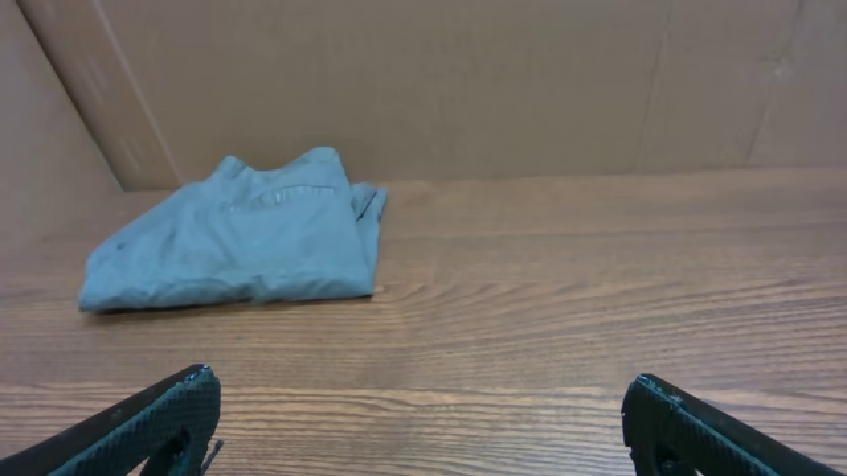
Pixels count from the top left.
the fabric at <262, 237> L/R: Left
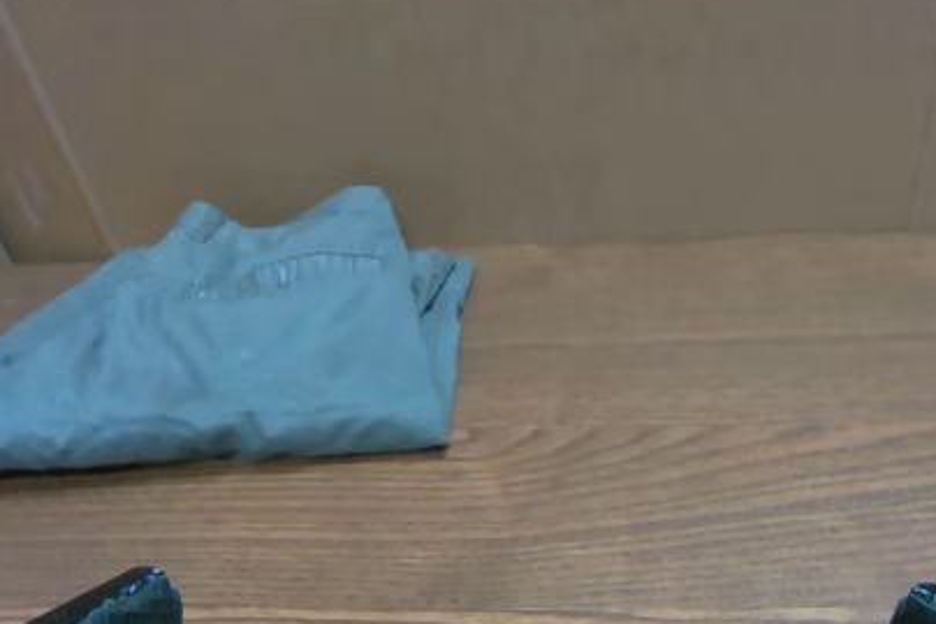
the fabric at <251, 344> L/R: Left
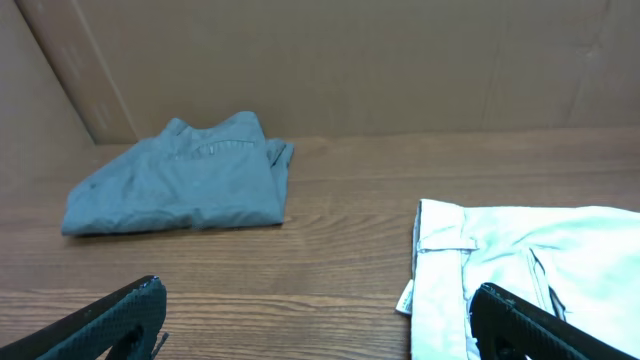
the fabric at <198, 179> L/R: Left
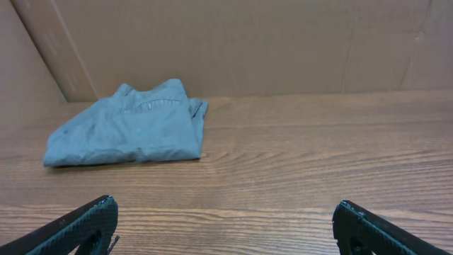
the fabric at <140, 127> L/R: Left
